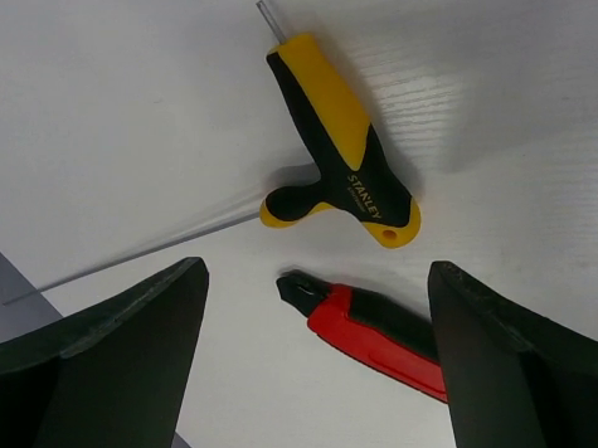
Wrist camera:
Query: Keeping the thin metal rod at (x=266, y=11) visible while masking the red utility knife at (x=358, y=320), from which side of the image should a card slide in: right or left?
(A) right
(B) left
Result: A
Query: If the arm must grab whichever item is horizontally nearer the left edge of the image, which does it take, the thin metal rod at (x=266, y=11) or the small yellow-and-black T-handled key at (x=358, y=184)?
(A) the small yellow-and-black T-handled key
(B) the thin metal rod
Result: B
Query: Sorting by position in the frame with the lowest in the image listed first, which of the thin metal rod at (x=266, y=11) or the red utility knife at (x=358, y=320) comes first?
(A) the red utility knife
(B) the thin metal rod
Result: A
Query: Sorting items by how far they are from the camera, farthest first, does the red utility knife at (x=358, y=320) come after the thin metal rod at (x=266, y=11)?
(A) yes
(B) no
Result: B
